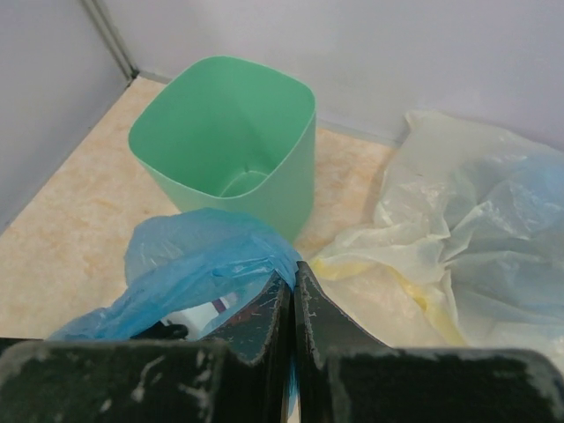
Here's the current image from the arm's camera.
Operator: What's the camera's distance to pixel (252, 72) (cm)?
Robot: About 54.7 centimetres.
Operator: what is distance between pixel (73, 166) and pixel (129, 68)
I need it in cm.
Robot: About 29.9 centimetres.
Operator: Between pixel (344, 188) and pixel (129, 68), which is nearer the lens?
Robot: Pixel (344, 188).
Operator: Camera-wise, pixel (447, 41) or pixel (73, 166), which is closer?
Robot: Pixel (447, 41).
